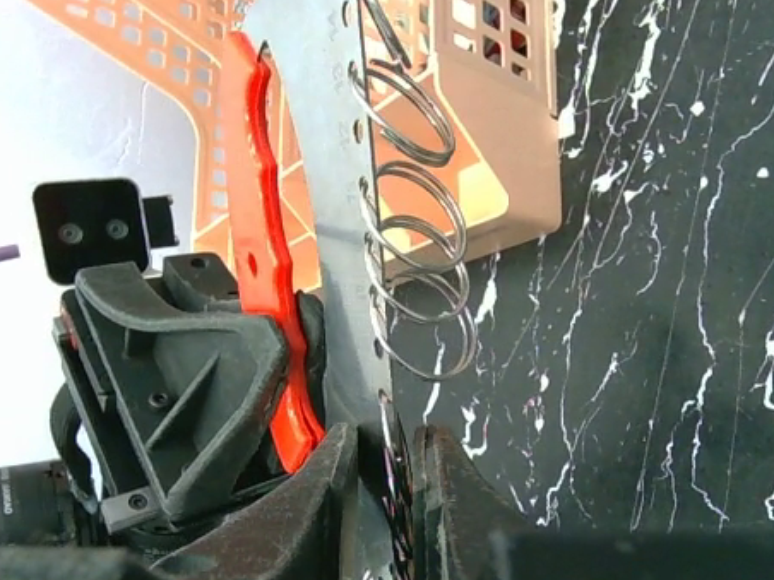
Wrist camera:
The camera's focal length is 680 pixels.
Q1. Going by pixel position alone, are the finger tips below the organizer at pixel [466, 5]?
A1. Yes.

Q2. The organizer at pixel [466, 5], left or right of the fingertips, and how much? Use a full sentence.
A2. Taken left-right from the claw, the organizer at pixel [466, 5] is located 3.3 cm right.

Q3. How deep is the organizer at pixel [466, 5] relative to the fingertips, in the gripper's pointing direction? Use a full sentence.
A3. Along the tool axis, the organizer at pixel [466, 5] sits beyond the tool tip by 27.6 cm.

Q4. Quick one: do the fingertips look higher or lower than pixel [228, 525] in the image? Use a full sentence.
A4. The fingertips are higher in the image.

